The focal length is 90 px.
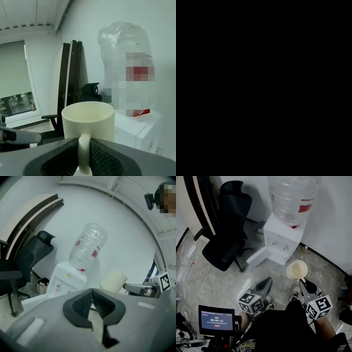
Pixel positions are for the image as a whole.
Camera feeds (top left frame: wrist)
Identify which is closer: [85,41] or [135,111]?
[135,111]

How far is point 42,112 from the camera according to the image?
2.17 metres

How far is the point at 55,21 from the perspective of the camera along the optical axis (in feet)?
6.48

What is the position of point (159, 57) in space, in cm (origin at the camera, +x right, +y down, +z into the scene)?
(50.3, -22.3, 52.9)

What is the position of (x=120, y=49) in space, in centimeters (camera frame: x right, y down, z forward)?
(14.0, -16.8, 36.3)

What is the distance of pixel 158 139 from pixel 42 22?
2935mm

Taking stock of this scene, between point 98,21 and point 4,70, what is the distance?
238.4 centimetres

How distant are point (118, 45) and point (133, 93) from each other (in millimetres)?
219

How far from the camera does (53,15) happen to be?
1.76 metres

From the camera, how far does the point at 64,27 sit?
6.162 feet

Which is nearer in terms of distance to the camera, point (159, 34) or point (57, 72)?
point (159, 34)

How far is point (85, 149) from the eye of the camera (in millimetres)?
88

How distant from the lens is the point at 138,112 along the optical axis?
0.37 m

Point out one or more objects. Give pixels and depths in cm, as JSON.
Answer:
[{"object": "handle", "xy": [83, 154], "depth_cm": 8.8}]

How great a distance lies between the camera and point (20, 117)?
191.8 centimetres

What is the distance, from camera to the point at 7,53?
1.80m

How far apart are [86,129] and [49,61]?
243.4 cm

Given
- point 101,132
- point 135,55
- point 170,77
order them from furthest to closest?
1. point 170,77
2. point 135,55
3. point 101,132
